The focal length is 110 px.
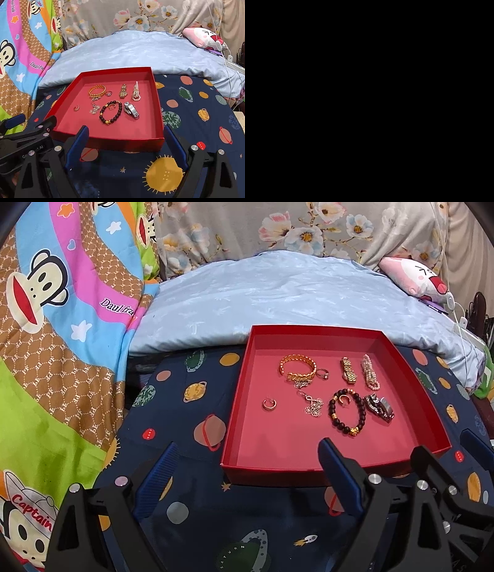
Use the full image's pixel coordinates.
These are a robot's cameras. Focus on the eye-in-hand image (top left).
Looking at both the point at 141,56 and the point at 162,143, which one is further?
the point at 141,56

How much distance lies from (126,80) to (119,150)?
9.21 inches

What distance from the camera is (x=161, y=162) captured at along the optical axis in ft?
0.471

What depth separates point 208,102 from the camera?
228 mm

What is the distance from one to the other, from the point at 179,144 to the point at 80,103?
27.8 cm

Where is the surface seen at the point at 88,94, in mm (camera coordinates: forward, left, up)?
(322, 109, 14)

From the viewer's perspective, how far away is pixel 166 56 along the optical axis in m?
0.435

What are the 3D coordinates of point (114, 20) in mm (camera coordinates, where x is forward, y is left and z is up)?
(835, 90, 785)

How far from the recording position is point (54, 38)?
0.701m

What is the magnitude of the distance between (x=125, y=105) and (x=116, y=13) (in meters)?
1.004

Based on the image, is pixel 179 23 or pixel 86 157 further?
pixel 179 23

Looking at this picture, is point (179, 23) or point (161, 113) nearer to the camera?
point (161, 113)

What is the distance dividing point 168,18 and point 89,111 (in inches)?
43.33

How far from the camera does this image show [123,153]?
0.553 ft

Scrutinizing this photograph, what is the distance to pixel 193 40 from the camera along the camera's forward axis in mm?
645

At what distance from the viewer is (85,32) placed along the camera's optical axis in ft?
3.024

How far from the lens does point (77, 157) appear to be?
0.077m

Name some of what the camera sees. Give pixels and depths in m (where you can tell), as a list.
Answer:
- gold watch [123,90]: 0.296 m
- planet cloth [202,112]: 0.206 m
- red tray [157,103]: 0.195 m
- dark bead bracelet [111,112]
- gold ring [76,108]
- gold bangle [97,90]
